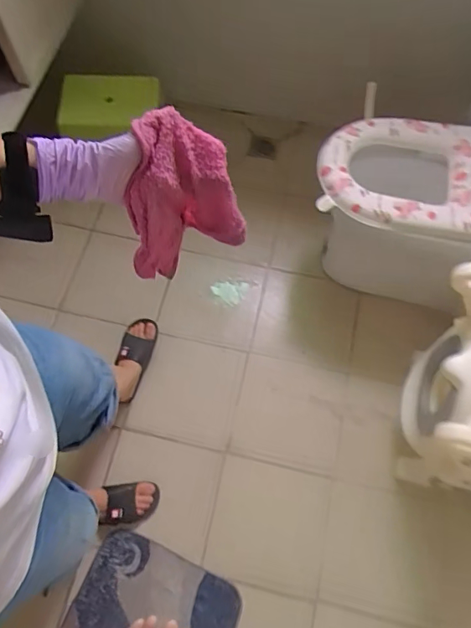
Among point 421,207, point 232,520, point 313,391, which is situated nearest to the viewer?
point 421,207

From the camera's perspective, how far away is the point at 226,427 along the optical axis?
1.357m

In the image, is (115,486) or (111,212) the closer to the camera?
(115,486)

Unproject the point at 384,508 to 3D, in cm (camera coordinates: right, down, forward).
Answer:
(39.7, 51.9, 127.5)

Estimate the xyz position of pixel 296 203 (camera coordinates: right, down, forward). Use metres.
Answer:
(0.207, -0.378, 1.628)

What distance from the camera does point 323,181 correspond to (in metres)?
1.147

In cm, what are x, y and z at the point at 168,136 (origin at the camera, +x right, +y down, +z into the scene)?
(-7.1, -18.7, 50.6)

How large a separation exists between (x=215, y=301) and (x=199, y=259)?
0.149m

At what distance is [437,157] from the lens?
123.5 cm

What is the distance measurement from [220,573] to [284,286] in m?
0.827

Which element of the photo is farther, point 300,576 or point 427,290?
point 427,290

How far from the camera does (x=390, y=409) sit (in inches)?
52.36

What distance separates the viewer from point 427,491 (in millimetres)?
1286

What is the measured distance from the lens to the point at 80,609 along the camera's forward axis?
1.145 m

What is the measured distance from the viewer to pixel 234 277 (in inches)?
60.24

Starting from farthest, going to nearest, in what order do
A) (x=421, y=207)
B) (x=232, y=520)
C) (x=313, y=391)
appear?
(x=313, y=391) > (x=232, y=520) > (x=421, y=207)

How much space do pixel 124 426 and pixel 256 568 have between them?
0.500m

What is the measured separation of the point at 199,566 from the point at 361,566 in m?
0.415

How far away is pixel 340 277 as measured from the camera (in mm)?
1494

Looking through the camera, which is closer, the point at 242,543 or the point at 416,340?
the point at 242,543

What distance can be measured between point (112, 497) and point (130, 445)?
14.1 centimetres

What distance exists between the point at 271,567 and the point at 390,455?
0.432 meters

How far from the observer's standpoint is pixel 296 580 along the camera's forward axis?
3.961 ft
